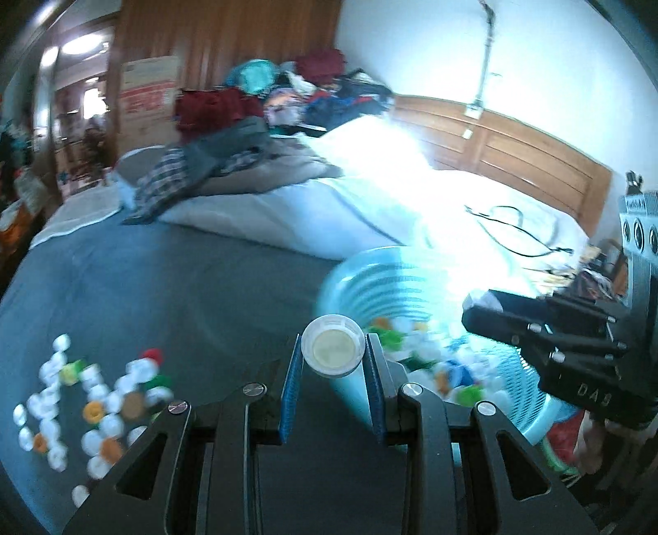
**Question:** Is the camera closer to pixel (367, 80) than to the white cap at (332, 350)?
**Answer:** nope

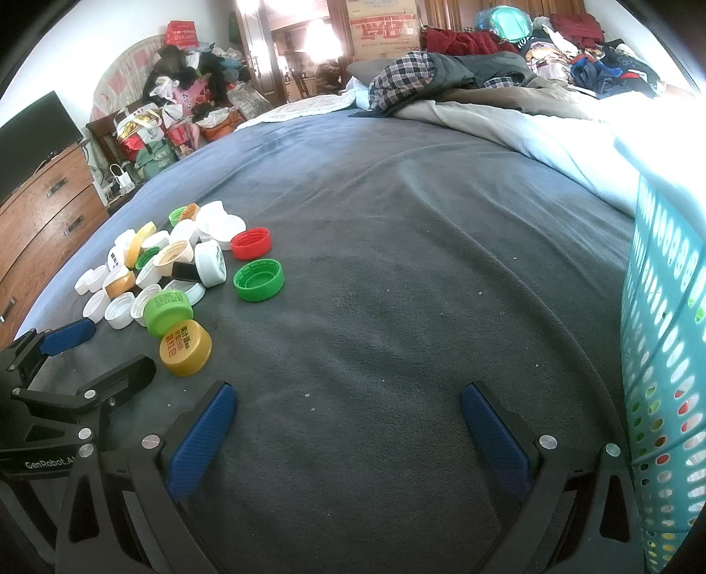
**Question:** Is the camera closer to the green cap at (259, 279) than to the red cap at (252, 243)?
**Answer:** yep

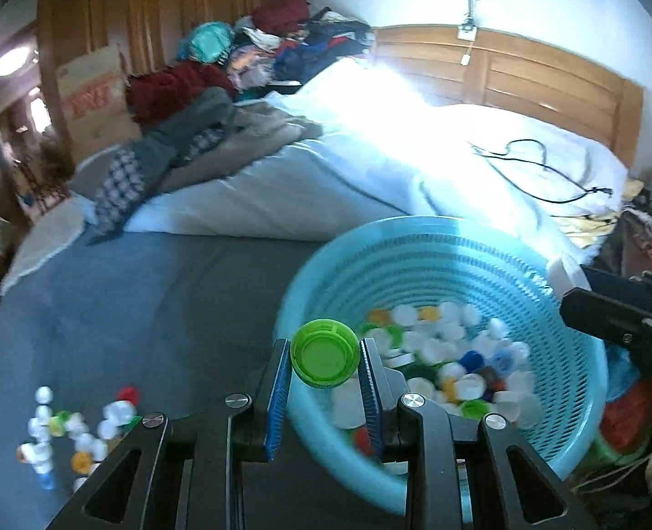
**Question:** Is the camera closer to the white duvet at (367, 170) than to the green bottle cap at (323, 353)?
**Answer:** nope

